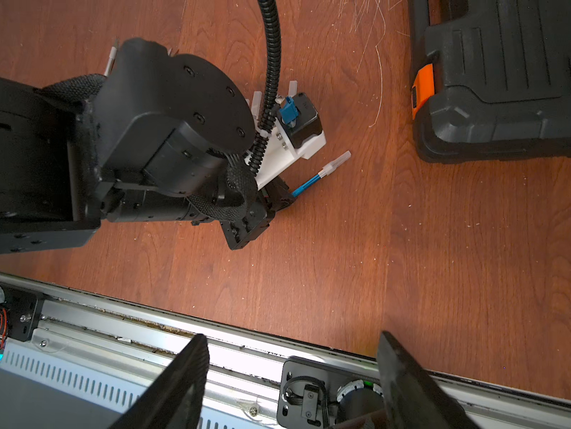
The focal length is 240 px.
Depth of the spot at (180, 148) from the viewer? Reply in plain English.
The depth is 12.4 centimeters.
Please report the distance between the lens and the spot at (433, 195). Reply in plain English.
About 29.4 centimeters.
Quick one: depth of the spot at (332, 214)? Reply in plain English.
31.9 centimeters.
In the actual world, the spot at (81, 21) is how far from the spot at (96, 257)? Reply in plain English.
About 42.7 centimeters apart.
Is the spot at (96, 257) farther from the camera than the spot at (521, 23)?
yes
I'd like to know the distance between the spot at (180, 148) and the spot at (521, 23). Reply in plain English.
Straight line: 33.1 centimeters.
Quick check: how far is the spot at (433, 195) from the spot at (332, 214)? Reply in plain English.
I get 12.7 centimeters.
